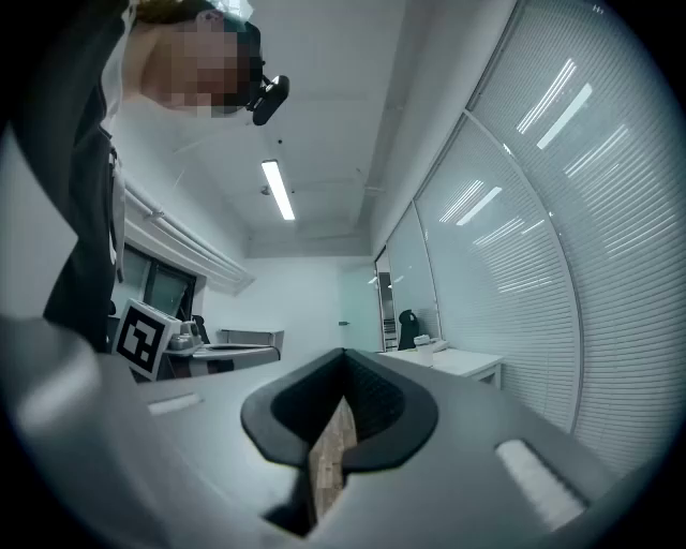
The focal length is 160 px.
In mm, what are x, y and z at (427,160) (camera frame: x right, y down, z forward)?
(807, -1097, 1352)

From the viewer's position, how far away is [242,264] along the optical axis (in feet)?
11.178

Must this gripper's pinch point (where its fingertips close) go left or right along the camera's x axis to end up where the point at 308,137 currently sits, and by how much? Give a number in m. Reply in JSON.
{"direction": "left", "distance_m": 0.534}

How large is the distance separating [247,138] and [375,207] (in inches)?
102.32

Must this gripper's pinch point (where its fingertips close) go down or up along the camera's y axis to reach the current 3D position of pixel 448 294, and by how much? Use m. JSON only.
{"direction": "down", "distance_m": 0.163}

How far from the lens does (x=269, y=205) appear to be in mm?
3009

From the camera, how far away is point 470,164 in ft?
2.867

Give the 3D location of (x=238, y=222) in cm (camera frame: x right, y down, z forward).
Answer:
(-241.5, -104.1, 314.3)

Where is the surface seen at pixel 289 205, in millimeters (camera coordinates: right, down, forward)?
(-895, -1004, 2371)

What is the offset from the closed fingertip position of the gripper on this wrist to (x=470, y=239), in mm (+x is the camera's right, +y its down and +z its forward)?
(891, -265, 884)

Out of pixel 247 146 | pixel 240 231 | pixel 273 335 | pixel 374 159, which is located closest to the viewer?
pixel 247 146

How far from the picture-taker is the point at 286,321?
3.119 metres

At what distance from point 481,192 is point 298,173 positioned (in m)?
2.596

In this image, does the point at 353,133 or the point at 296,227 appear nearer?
the point at 353,133

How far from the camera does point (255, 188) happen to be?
253.3 centimetres

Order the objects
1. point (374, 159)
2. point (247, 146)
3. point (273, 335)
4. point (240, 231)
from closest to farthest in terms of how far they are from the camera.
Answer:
point (247, 146), point (374, 159), point (273, 335), point (240, 231)

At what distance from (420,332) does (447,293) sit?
0.668m

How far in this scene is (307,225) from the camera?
12.626ft

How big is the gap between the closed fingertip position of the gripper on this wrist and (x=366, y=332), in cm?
330.0

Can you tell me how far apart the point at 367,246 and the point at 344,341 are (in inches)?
85.25

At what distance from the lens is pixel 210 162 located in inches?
71.07

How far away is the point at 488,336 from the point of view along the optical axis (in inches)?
31.75

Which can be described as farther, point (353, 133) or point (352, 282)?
point (352, 282)

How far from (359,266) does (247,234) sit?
2.829 meters

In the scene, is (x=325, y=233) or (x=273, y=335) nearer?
(x=273, y=335)

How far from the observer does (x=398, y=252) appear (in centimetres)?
230.0

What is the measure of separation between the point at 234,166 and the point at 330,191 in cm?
174.8
